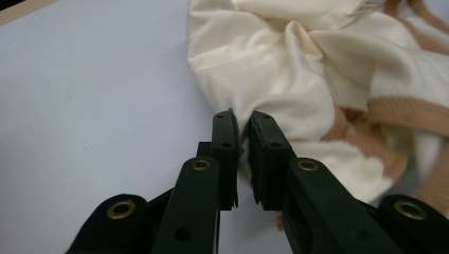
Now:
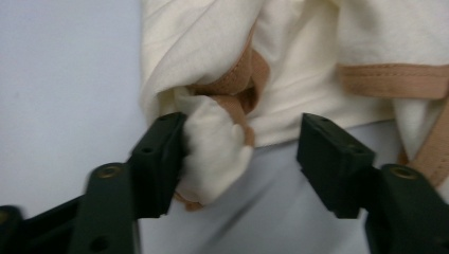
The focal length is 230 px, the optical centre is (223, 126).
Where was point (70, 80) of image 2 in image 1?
[124, 140]
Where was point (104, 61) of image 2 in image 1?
[152, 126]
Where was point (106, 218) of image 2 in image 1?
on the gripper
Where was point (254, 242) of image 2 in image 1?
out of view
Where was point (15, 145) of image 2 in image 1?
[76, 193]
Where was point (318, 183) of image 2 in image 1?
on the gripper
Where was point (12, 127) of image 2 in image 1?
[75, 178]
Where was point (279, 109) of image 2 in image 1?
hidden
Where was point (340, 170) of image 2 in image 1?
on the gripper
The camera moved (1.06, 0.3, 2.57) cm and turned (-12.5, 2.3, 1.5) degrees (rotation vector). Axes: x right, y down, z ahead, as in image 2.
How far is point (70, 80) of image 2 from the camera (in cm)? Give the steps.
Same point in image 1: (124, 140)
Lens distortion: small
Without the rotation = (124, 140) rotated by (12.5, -2.3, -1.5) degrees = (112, 92)
Parallax in x = 112 − 70 = 42 px
Pixels from centre = 112 − 223 = -111 px
Depth = (focal length × move right − pixels from centre × move ahead) / parallax = (230 × 1.06 − (-111) × 2.57) / 42 = (243.8 − (-285.27)) / 42 = 529.07 / 42 = 12.6 cm
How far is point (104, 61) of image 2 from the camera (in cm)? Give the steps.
Same point in image 1: (152, 126)
Lens distortion: small
Without the rotation = (152, 126) rotated by (12.5, -2.3, -1.5) degrees = (139, 77)
Parallax in x = 139 − 104 = 35 px
Pixels from centre = 139 − 223 = -84 px
Depth = (focal length × move right − pixels from centre × move ahead) / parallax = (230 × 1.06 − (-84) × 2.57) / 35 = (243.8 − (-215.88)) / 35 = 459.68 / 35 = 13.1 cm
